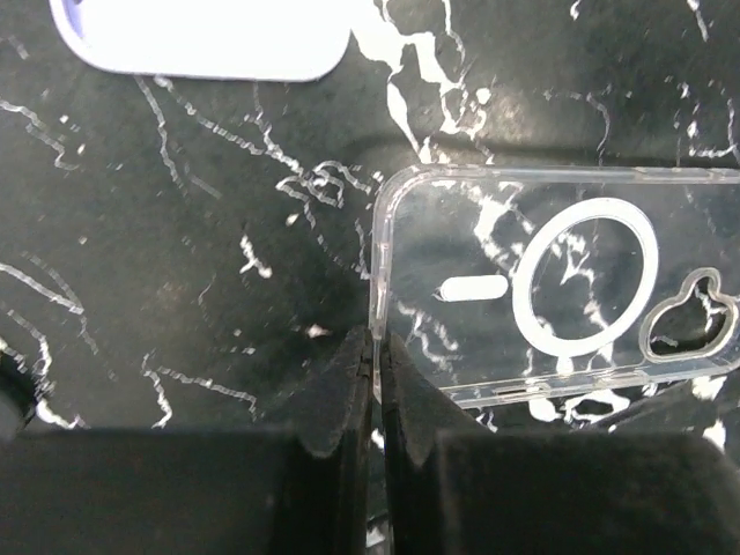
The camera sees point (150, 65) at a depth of 13.9cm.
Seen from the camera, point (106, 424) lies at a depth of 19.3cm.
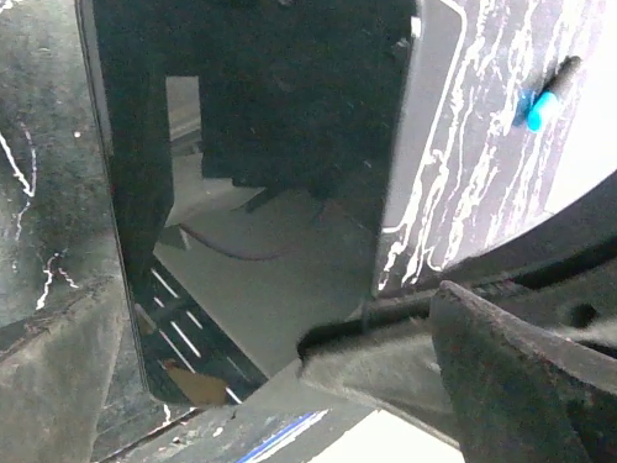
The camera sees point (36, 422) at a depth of 9.7cm.
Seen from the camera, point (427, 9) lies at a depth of 32.7cm.
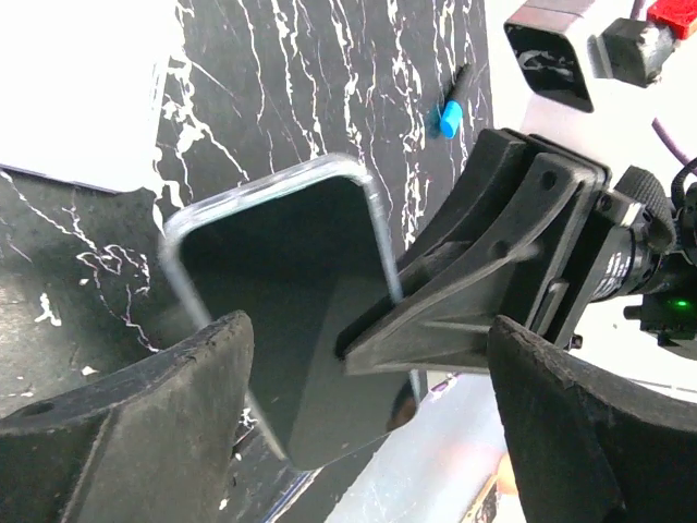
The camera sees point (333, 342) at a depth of 19.8cm.
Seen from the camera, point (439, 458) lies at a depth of 57.6cm.
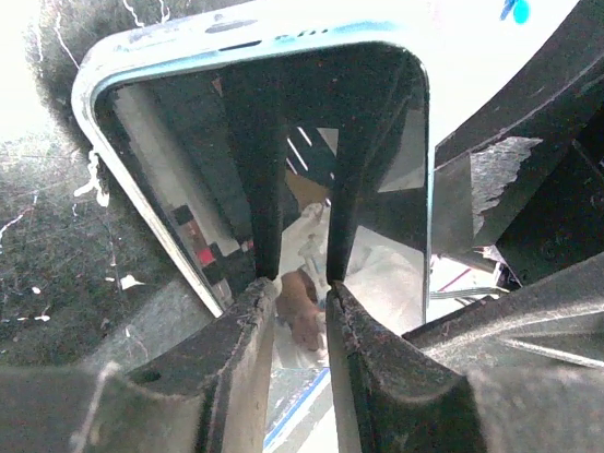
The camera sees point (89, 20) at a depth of 9.8cm.
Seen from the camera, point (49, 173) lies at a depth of 10.3cm.
